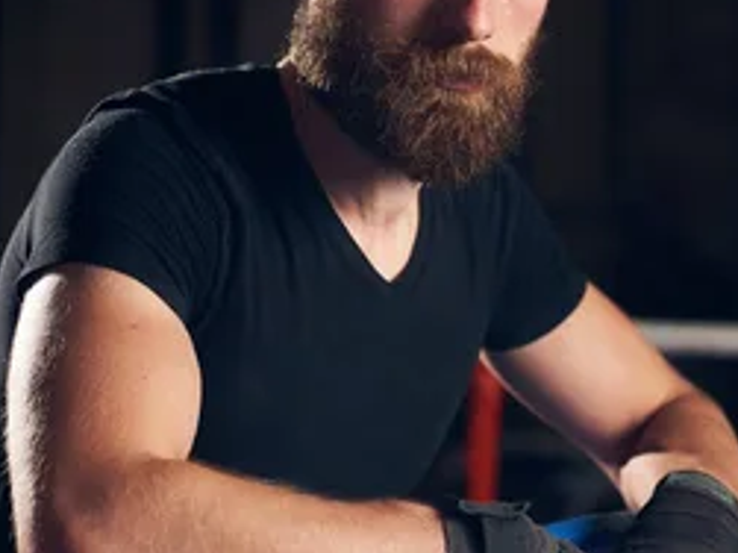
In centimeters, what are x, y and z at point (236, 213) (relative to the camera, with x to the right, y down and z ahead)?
(-9, -5, 158)

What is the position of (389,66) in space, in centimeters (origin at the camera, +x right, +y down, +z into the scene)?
(1, -15, 158)

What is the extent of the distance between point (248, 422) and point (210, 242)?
0.46 ft

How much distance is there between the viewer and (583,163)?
29.1 ft

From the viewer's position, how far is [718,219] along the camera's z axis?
9047mm

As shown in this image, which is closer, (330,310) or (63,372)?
(63,372)

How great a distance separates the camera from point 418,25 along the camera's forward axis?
1591 mm

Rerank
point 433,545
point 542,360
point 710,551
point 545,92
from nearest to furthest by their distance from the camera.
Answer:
point 433,545
point 710,551
point 542,360
point 545,92

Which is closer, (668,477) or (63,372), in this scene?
(63,372)

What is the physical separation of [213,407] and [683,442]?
433mm

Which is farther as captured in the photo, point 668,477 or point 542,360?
point 542,360

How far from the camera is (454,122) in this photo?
1.58 metres

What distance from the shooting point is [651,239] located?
8195 millimetres

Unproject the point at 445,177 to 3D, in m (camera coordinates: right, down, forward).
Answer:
(0.06, -0.07, 1.60)

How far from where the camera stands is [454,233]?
1.77 m

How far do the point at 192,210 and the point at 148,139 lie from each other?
0.06m

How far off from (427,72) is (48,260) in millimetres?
321

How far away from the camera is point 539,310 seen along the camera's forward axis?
1.90m

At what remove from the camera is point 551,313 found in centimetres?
191

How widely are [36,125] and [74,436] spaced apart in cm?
484

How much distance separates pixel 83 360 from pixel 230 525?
17 centimetres

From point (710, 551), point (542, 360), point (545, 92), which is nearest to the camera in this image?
point (710, 551)

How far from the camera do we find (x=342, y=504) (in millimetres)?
1287
